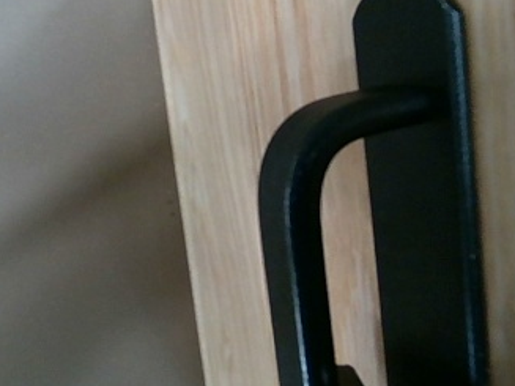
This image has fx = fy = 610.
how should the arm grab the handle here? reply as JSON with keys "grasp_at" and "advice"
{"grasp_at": "straight section of the grip", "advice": "close around the bar with fingers in the gap behind it, then pull gently and stop if it resists"}
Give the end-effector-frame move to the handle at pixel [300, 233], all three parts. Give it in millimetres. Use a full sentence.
To land the fingertips on the handle at pixel [300, 233], translate the gripper 35mm to the right, 44mm up and 43mm back.
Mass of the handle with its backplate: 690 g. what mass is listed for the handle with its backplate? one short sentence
The handle with its backplate is listed at 690 g.
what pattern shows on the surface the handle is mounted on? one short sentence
It has fine wood grain running roughly along its length.
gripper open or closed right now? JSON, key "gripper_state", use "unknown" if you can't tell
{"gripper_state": "unknown"}
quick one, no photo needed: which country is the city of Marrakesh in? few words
Morocco
